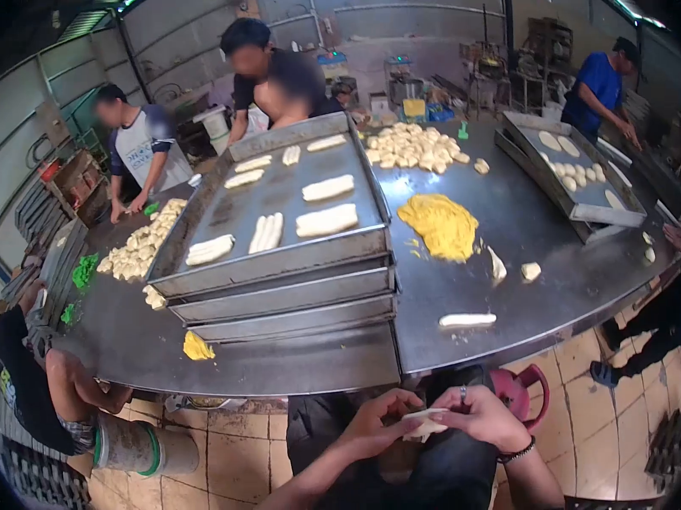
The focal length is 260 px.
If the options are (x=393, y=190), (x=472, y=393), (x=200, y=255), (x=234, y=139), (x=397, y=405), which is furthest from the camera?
(x=234, y=139)

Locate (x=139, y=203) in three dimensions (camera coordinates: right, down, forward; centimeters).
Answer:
(-102.7, -27.3, 102.3)

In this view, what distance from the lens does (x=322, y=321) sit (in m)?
0.429

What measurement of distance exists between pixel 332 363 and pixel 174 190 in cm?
125.3

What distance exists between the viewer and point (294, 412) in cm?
51.3

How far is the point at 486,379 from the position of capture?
19.49 inches

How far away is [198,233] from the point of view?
0.518m

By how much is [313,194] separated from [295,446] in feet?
1.718

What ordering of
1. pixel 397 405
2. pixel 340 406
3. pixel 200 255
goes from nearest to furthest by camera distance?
pixel 397 405
pixel 200 255
pixel 340 406

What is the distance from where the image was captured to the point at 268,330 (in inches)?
17.38

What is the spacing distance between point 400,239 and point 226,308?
42.0 cm

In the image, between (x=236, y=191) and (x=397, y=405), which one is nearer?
(x=397, y=405)

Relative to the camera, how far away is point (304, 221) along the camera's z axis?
1.408 ft

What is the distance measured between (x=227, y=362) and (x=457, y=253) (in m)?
0.571

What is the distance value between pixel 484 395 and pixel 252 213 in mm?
521

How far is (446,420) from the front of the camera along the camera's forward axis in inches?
10.77

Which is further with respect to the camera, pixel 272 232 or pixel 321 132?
pixel 321 132

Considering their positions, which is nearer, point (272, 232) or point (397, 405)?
point (397, 405)

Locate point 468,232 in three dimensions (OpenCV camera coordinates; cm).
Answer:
(31.0, -5.6, 58.0)

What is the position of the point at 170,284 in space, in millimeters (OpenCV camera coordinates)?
(-278, 47, 360)

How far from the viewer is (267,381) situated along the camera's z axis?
0.458 meters

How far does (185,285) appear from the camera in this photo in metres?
0.366

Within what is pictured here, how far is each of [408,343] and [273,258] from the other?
0.953 feet
